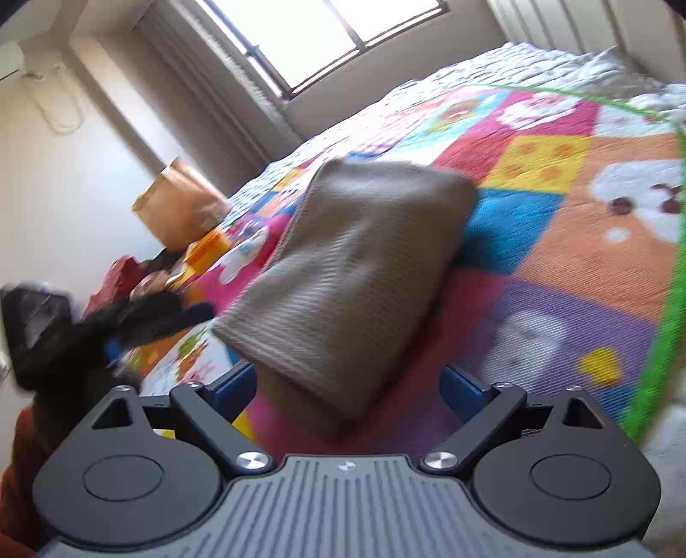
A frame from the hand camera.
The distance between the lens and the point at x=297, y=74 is 195.5 cm.
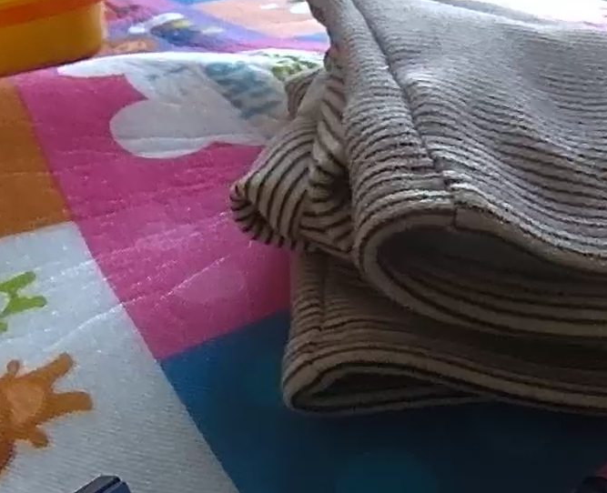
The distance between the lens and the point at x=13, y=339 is 19.3 cm.
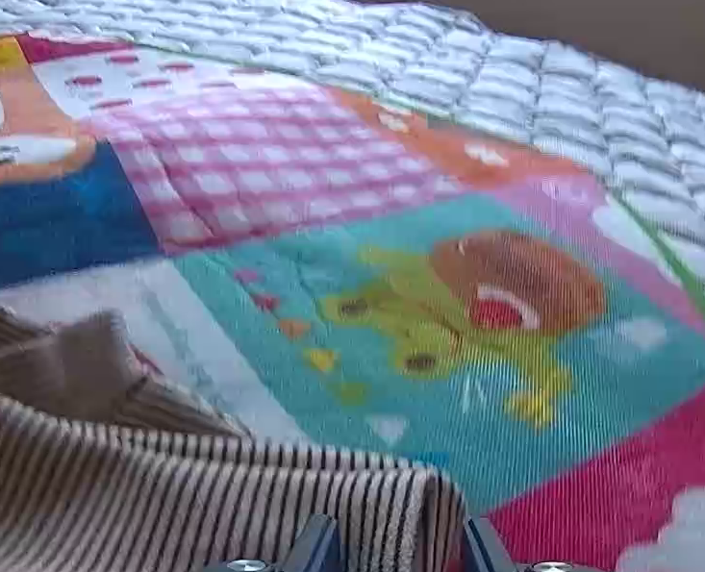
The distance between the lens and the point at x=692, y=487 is 22.9 cm.
